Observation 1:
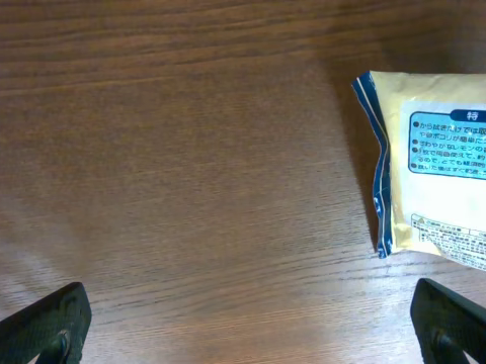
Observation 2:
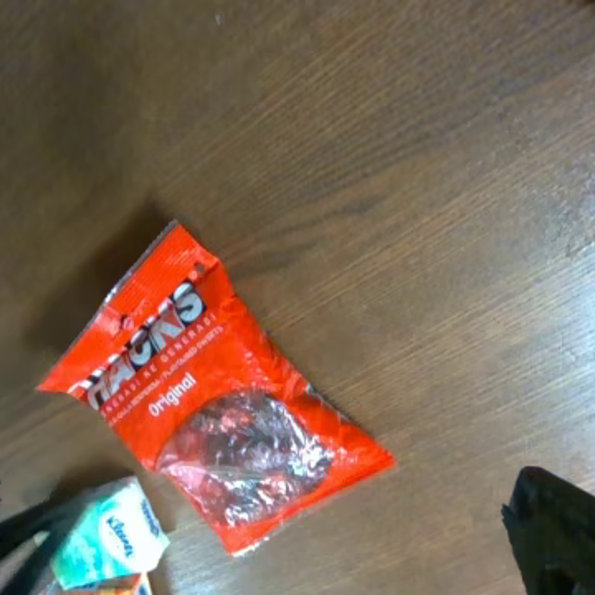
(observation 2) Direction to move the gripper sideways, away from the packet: right.
